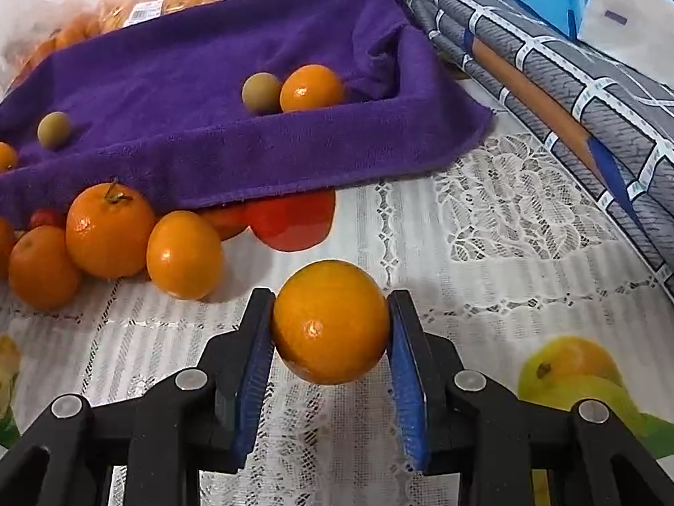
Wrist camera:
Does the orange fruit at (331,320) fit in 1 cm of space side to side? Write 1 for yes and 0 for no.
0
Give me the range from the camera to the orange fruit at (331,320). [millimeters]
101 mm
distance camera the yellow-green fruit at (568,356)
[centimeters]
11.9 cm
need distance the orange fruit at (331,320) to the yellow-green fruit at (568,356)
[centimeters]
8.7 cm
